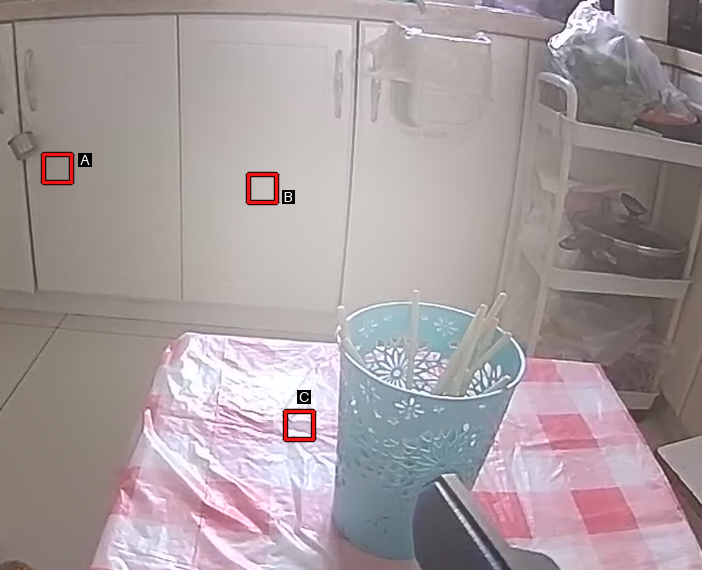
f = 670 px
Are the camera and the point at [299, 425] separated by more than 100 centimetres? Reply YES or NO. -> NO
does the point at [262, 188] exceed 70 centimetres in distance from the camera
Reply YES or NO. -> YES
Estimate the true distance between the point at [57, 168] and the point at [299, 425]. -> 104.4 centimetres
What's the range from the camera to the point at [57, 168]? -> 136.5 centimetres
